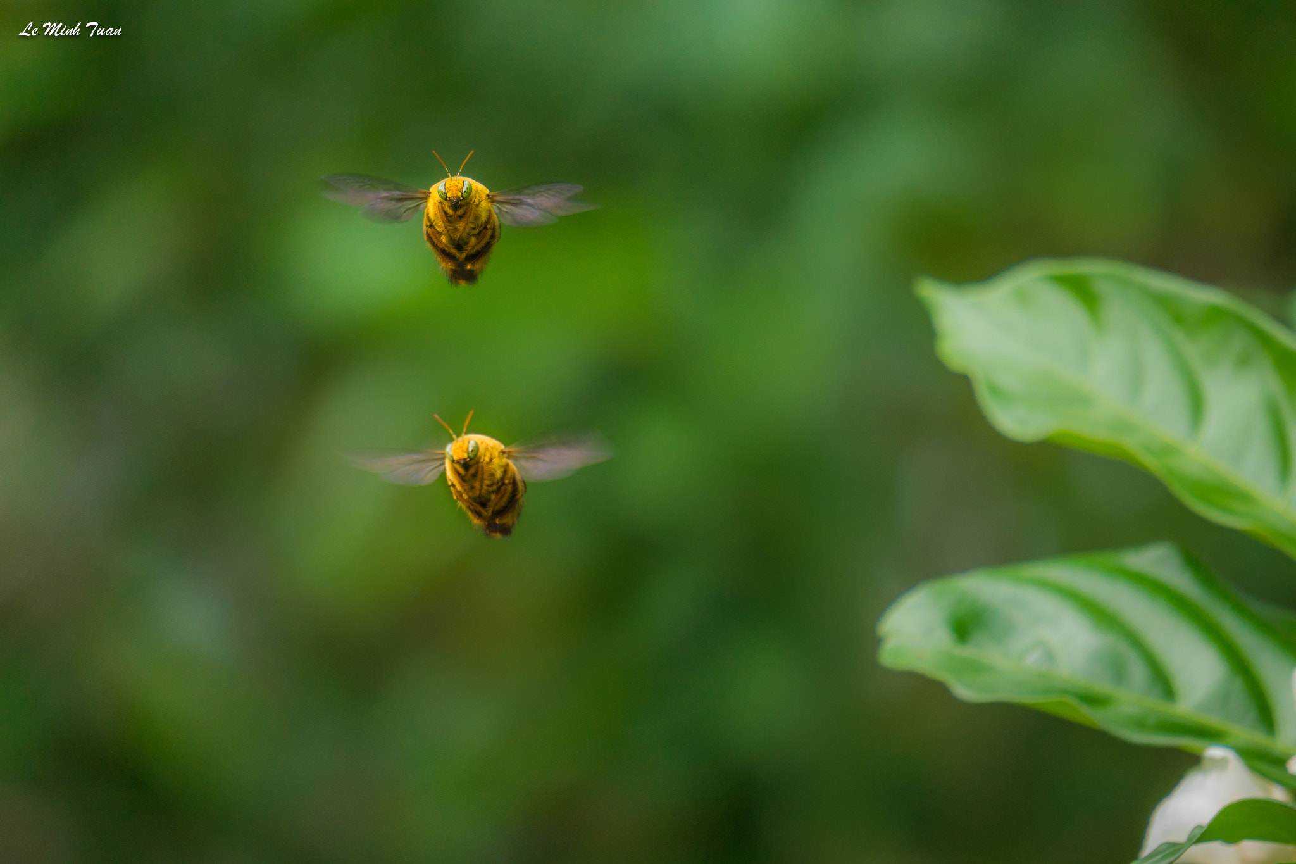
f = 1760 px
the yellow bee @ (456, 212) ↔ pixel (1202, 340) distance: 13.7 centimeters
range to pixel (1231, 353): 31.7 centimeters
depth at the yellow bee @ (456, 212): 30.0 centimeters
